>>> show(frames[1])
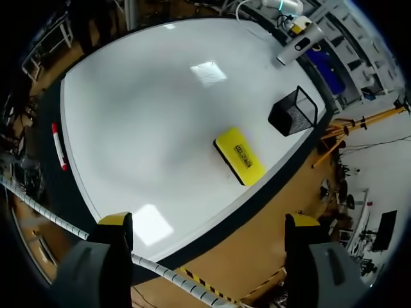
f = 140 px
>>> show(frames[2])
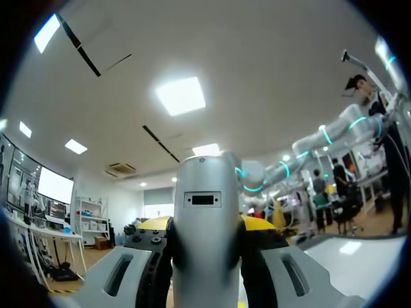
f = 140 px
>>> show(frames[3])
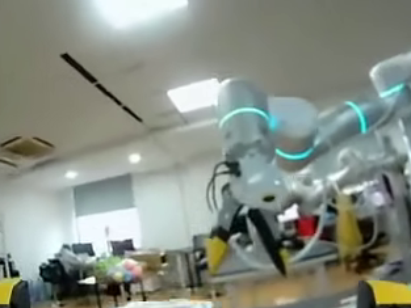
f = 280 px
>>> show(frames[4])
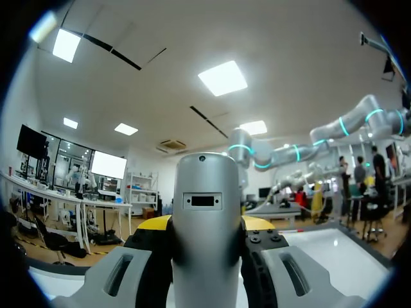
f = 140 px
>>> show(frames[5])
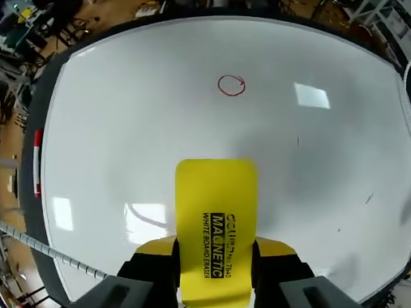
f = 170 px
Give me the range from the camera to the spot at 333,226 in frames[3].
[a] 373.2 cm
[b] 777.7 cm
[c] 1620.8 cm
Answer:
a
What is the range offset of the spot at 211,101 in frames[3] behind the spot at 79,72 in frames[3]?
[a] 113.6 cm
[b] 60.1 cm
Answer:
a
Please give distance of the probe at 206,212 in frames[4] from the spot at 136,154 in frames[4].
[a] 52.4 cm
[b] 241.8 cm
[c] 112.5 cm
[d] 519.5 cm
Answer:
d
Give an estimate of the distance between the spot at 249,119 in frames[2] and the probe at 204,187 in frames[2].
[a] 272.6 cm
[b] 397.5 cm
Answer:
a
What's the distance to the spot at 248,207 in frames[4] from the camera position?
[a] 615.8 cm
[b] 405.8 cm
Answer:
b
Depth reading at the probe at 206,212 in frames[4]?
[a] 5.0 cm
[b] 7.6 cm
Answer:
b
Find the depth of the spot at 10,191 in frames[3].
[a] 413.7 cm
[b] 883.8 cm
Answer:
a
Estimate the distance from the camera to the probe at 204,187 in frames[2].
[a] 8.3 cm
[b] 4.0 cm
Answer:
a
